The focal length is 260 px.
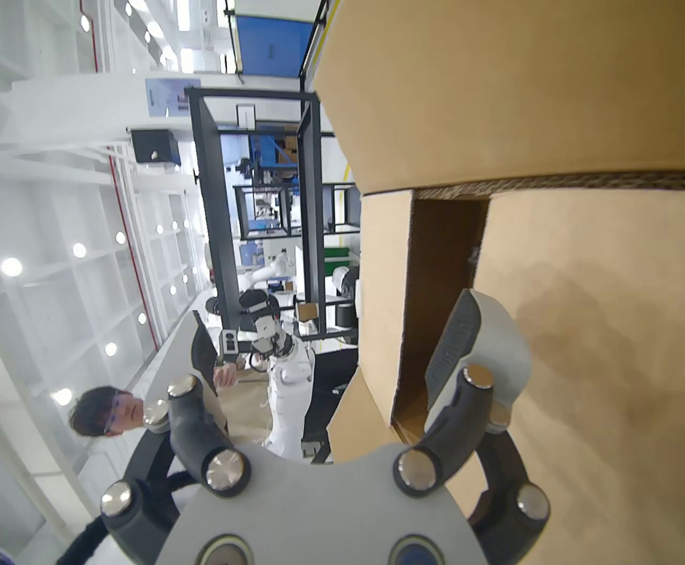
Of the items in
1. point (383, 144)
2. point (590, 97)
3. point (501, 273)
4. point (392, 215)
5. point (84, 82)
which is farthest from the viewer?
point (84, 82)

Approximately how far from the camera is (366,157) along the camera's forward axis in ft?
0.71

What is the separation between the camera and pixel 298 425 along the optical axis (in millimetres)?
661

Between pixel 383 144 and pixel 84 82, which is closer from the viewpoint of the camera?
pixel 383 144

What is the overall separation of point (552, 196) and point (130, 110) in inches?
160.00

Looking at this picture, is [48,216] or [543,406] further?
[48,216]

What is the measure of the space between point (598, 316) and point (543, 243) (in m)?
0.03

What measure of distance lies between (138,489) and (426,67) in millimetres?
177

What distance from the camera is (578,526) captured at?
0.09 metres

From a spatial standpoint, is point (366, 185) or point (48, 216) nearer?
point (366, 185)

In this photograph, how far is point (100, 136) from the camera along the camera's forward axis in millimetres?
2772

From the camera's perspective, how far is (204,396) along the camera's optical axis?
0.08 metres

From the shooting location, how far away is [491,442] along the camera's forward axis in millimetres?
75

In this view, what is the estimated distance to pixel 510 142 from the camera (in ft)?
0.32

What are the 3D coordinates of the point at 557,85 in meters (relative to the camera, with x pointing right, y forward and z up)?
(0.069, 0.069, 0.062)

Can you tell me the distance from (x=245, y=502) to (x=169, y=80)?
3974 millimetres

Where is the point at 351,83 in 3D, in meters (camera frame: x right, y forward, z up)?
(0.014, 0.158, 0.132)

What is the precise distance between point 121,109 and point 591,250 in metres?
4.12

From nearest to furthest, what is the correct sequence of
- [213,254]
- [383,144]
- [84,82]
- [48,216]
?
[383,144], [213,254], [84,82], [48,216]

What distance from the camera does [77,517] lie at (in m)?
2.75

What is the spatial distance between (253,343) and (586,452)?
1.704 feet

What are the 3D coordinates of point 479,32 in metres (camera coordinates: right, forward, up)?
(0.050, 0.076, 0.086)

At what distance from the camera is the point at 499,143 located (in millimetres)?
101
